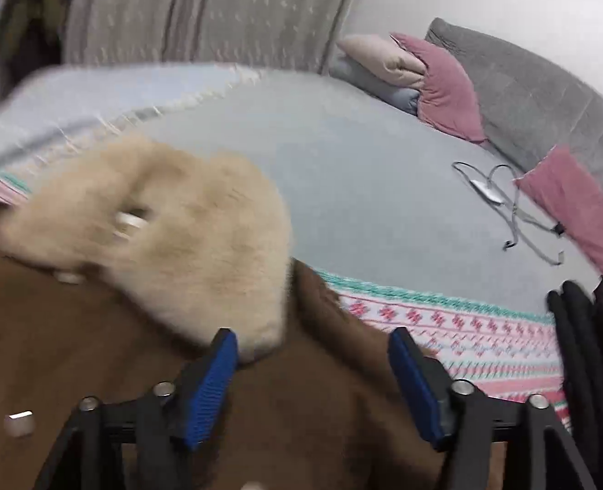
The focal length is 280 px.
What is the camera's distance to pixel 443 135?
0.999m

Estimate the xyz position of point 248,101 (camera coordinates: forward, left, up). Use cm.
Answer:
(59.4, 12.6, 33.6)

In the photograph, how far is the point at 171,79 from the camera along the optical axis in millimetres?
624

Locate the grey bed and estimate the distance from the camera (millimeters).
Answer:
(382, 175), 457 millimeters

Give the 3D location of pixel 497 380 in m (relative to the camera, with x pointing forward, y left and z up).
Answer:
(0.198, -0.185, -0.127)

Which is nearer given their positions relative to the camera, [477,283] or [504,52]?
[477,283]

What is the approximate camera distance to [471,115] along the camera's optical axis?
42.74 inches

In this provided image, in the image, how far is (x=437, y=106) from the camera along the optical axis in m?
1.049

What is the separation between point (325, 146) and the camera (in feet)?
1.585

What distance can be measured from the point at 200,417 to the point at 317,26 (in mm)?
2483

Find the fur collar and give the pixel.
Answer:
(176, 231)

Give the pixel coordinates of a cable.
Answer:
(495, 194)

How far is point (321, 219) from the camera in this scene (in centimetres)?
30.8

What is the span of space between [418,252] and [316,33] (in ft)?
7.480

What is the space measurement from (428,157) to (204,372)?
0.733 meters

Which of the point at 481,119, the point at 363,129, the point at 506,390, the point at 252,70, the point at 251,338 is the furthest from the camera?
the point at 481,119

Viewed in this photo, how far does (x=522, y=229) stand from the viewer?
0.532 metres

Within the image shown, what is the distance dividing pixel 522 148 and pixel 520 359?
1.268 meters

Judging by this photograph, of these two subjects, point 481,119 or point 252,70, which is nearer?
point 252,70

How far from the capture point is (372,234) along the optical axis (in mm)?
315
